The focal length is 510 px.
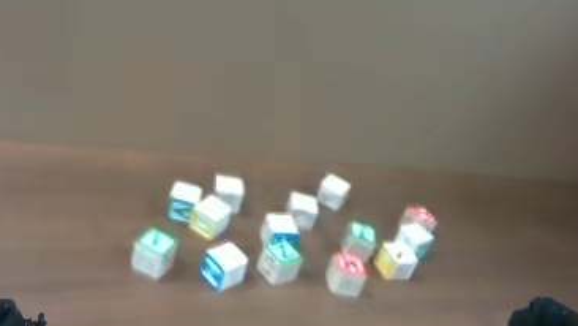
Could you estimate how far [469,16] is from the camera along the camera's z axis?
2.289 ft

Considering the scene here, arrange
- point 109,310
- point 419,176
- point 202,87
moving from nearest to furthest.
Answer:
1. point 109,310
2. point 202,87
3. point 419,176

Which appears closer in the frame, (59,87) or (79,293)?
(79,293)

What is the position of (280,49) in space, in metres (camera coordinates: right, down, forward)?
(-0.011, -0.142, 0.637)

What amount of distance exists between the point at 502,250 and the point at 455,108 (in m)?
0.22

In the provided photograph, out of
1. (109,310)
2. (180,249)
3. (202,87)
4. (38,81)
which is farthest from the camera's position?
(202,87)

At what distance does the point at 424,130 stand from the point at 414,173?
0.234 ft

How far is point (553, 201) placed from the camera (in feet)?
2.87

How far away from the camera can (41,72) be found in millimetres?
558

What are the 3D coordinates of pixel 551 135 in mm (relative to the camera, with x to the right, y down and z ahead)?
(454, -48, 891)

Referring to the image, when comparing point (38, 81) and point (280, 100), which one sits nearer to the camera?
point (38, 81)

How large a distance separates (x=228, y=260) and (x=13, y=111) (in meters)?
0.31

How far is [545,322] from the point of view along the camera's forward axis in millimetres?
90

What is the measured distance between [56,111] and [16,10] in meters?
0.12

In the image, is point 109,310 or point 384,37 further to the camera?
point 384,37

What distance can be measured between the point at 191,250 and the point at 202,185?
0.12 m

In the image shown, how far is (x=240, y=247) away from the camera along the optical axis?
55.0 cm

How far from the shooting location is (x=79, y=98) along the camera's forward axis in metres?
0.59

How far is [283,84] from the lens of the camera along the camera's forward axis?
2.191 feet

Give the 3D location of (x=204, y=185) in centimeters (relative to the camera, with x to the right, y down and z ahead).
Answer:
(-10.3, 2.7, 62.4)

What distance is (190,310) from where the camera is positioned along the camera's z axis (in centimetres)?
45.8

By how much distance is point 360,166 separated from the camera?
30.93 inches

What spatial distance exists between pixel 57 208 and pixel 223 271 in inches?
7.43
